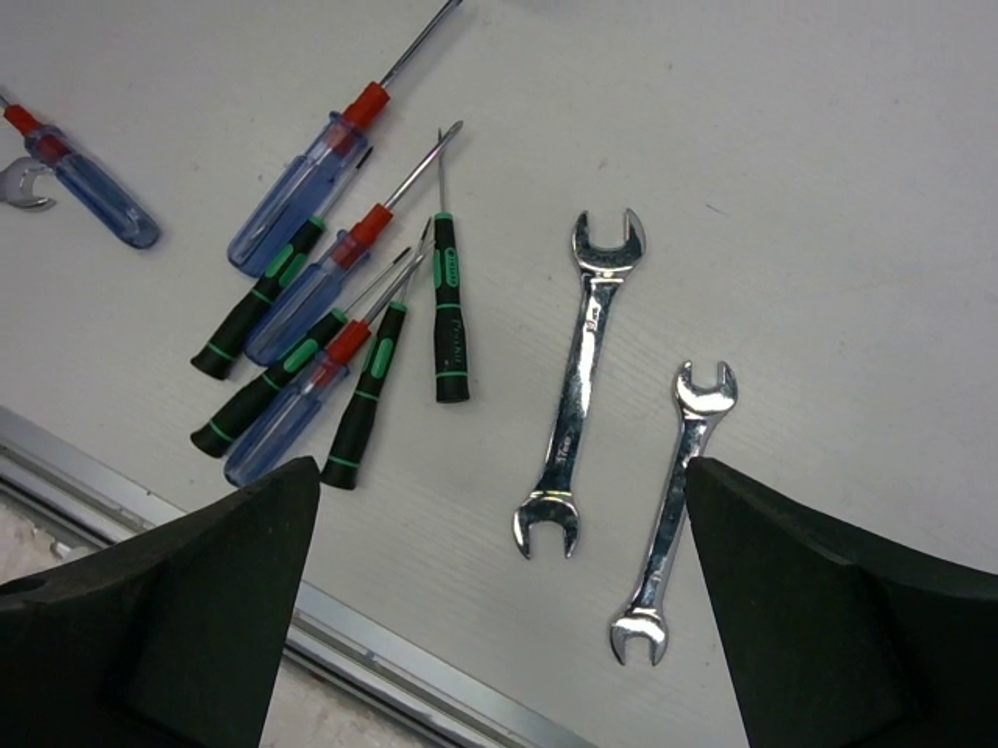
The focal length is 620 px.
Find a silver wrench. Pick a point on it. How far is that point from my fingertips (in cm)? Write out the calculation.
Where the fingertips would meet: at (498, 474), depth ≈ 14.9 cm
Silver wrench: at (702, 405), depth ≈ 31.0 cm
Forward = object depth − fingertip depth = 31.0 − 14.9 = 16.1 cm
Right of the fingertips ≈ 10.1 cm
Down from the fingertips ≈ -0.9 cm
Total distance = √(forward² + right² + down²) = √(16.1² + 10.1² + (-0.9)²) = 19.0 cm
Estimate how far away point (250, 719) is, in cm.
11.0
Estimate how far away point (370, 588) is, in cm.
31.0
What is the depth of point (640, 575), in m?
0.31
